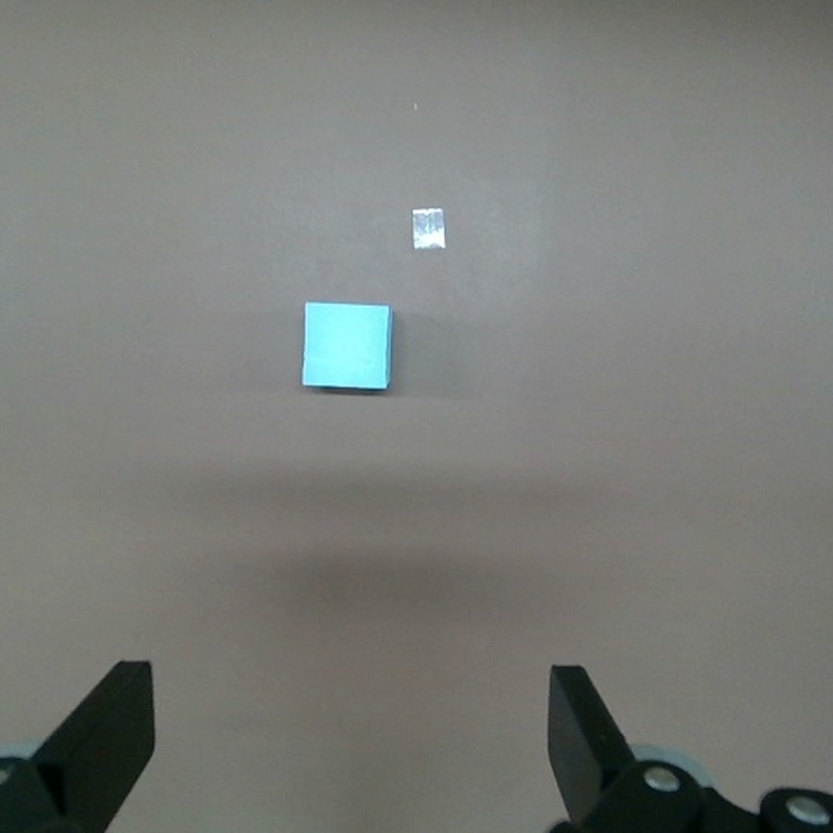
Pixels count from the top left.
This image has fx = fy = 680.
So is the small matte light sky-blue cube left of the fingers, or right of them?
=> left
Distance from the jaw tips to the small matte light sky-blue cube along the approach axis?
=> 33.6 cm
